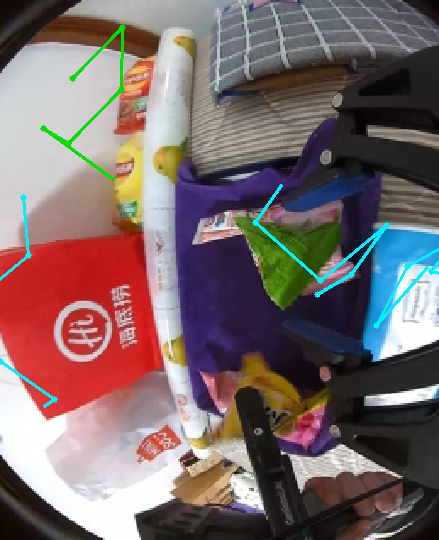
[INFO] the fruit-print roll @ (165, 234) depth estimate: 240 millimetres
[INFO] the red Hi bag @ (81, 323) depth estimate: 213 millimetres
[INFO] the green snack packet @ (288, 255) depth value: 128 millimetres
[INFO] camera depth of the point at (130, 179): 277 millimetres
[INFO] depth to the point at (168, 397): 319 millimetres
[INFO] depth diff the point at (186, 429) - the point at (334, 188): 233 millimetres
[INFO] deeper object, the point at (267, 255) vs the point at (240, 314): the point at (240, 314)
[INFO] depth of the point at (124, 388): 304 millimetres
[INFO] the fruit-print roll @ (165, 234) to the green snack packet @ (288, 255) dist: 159 millimetres
